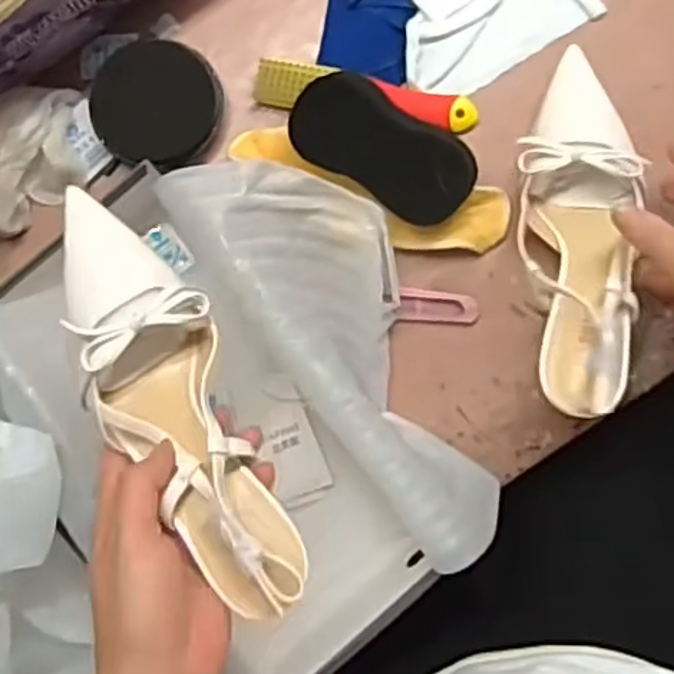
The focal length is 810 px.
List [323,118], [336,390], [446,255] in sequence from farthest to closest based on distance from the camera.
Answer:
[446,255]
[323,118]
[336,390]

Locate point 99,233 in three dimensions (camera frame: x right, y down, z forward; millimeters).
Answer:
(-134, -59, 447)

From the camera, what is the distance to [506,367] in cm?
58.6

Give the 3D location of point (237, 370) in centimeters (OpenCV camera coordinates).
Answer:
(-7.0, 2.0, 57.0)

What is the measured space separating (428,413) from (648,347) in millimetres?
156

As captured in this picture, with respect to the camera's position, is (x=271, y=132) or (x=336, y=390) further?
(x=271, y=132)

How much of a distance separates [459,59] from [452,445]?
270mm

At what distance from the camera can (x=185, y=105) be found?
1.823ft

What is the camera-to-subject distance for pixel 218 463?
42.0 centimetres

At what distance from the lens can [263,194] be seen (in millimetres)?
496

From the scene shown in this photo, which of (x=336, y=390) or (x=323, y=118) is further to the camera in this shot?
(x=323, y=118)

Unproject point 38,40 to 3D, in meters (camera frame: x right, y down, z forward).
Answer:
(-0.204, -0.200, 0.512)

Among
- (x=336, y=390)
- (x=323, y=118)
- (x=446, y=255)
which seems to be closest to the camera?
(x=336, y=390)

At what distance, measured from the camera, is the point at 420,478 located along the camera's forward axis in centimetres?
48.9

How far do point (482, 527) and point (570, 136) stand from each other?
25.8cm

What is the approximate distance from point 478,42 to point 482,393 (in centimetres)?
24.9

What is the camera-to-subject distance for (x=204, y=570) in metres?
0.430

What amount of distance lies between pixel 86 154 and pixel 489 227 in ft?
0.967

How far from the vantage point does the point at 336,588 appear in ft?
1.888

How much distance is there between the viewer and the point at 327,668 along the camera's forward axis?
513 millimetres

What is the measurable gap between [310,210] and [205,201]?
0.241 feet

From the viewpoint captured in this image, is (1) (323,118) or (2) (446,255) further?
(2) (446,255)

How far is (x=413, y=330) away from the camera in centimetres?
58.1
